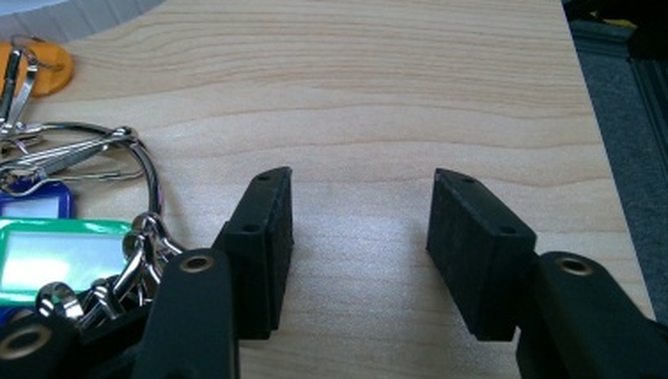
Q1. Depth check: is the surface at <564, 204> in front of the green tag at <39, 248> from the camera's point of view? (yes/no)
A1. No

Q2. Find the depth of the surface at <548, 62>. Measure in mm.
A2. The camera is 148 mm from the surface at <548, 62>.

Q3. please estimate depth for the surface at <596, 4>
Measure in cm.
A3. Maybe 106.9 cm.

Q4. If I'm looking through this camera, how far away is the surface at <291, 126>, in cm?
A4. About 13.0 cm from the camera.

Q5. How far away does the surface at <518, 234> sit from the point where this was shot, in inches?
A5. 2.7 in, roughly.

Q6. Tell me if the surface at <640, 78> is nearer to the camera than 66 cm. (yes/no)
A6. No

